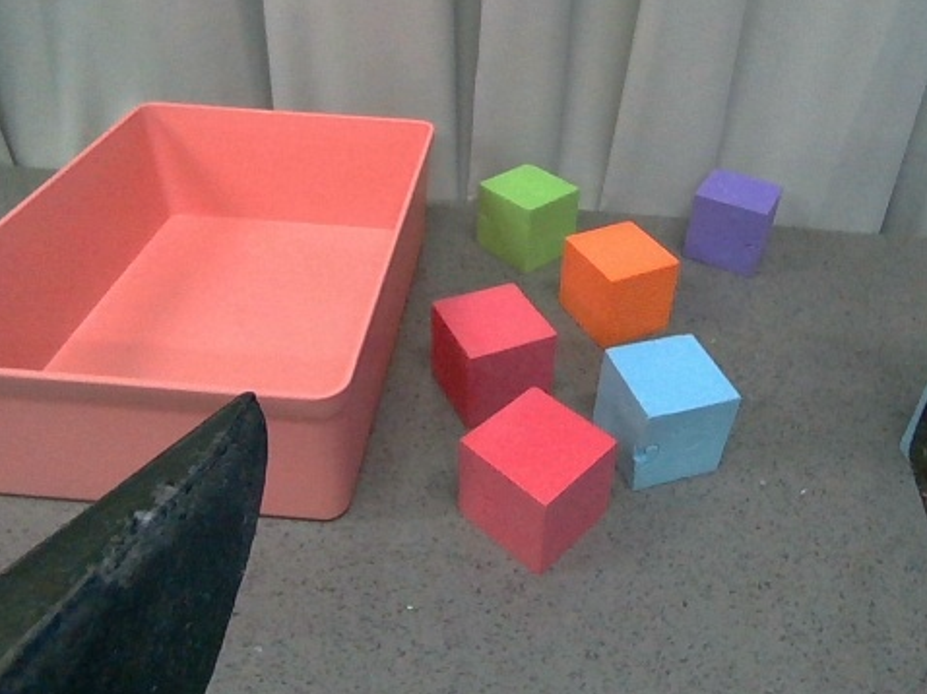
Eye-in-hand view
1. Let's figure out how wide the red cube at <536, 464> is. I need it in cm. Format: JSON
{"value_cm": 8.4}
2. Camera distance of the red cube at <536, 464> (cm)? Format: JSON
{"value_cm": 38.5}
